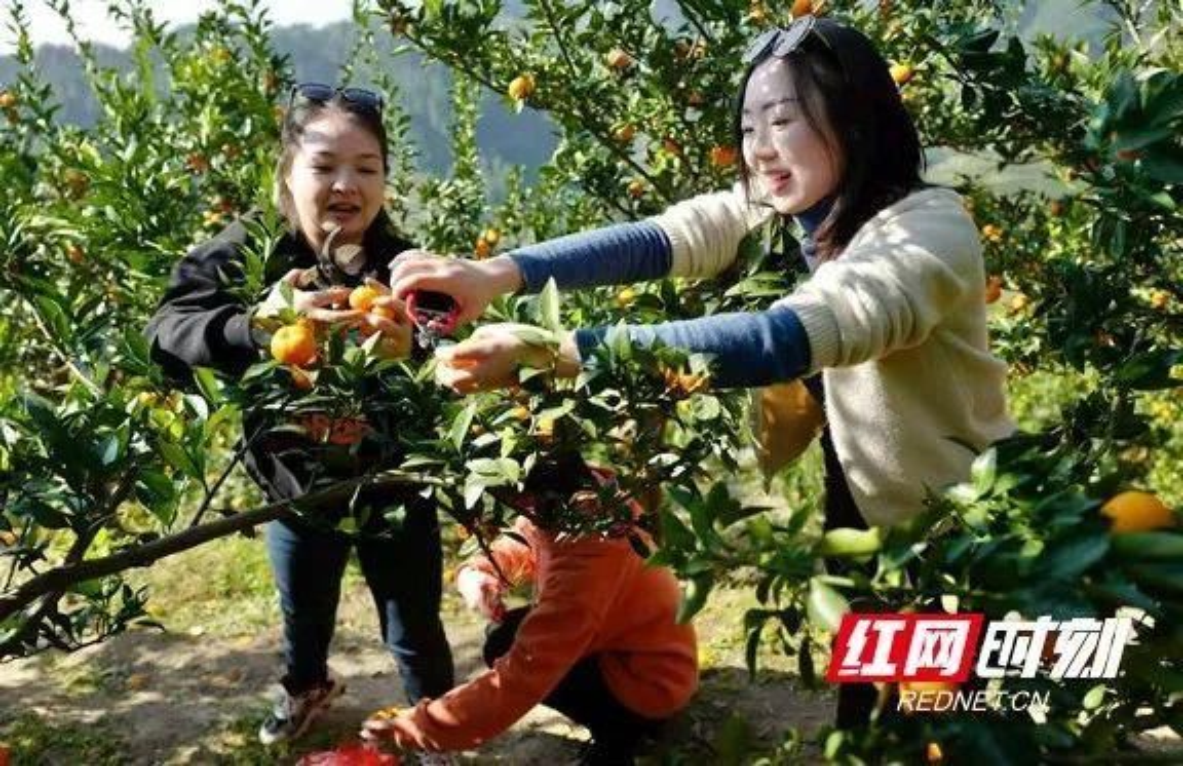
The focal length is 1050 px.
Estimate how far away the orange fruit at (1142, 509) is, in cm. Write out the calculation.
Edges: (1103, 515), (1170, 508)
True span ~ 5.0 cm
Span in pixels = sqrt((1170 - 1103)**2 + (515 - 508)**2) = 67 px
Depth = focal length * true span / span in pixels = 1050 * 5.0 / 67 = 78.4 cm
